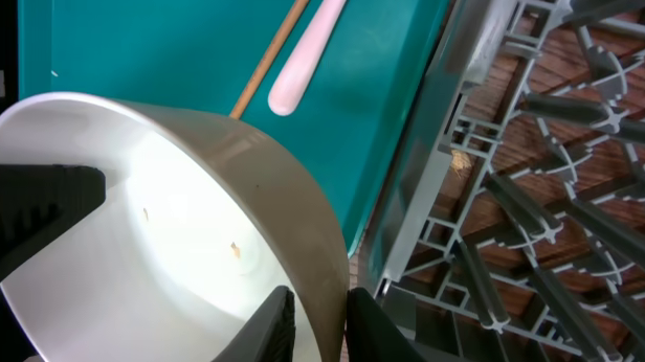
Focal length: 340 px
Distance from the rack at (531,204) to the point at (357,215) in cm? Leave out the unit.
11.6

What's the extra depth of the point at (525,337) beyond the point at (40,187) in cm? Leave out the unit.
15.2

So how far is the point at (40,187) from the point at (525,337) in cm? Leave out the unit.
30.2

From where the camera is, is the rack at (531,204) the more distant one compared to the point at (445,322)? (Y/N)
N

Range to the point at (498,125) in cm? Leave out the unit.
21.0

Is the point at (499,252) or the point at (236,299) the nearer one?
point at (236,299)

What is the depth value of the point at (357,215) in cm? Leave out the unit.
25.3

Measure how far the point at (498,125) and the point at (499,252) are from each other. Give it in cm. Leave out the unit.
9.5

